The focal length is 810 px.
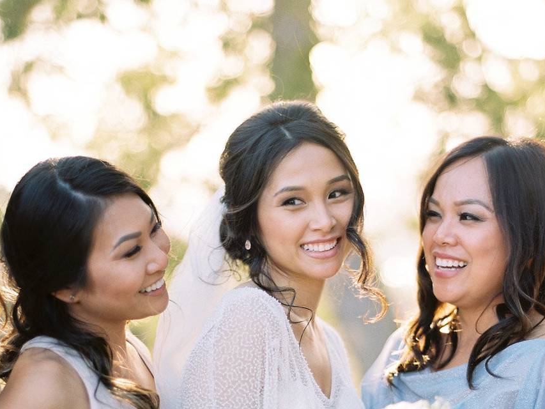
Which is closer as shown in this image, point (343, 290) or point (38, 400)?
point (38, 400)

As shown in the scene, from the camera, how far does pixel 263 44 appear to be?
8.68 metres

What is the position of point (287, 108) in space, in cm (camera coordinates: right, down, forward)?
(7, -45, 385)

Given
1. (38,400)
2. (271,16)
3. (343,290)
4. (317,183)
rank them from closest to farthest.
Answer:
(38,400)
(317,183)
(343,290)
(271,16)

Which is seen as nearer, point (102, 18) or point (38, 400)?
point (38, 400)

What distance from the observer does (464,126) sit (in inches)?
311

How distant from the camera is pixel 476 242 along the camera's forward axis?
3.71 m

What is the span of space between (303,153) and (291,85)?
4.72 metres

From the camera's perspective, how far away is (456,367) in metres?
3.87

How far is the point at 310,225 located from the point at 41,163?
121cm

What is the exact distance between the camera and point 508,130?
25.4 feet

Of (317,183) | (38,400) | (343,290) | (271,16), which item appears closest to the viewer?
(38,400)

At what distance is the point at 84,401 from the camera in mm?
3226

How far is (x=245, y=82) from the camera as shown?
28.5ft

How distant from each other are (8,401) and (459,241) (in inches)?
81.6

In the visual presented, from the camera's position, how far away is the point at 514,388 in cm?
351

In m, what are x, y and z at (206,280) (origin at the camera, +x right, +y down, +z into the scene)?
(-0.33, 0.38, 4.06)

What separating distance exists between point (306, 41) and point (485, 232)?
5135mm

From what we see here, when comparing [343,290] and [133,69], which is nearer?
[343,290]

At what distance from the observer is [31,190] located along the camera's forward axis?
3374 mm

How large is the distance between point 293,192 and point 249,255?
445 millimetres

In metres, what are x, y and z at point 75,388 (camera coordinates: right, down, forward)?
(-0.78, 0.73, 3.21)

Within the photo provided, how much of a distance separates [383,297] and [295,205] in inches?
28.5
